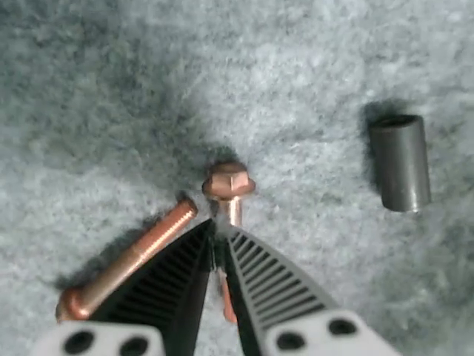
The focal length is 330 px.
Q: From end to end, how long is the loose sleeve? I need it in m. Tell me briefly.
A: 0.037 m.
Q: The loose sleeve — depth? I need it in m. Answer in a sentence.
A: Its depth is about 0.123 m.
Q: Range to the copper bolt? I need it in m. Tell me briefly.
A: 0.124 m.
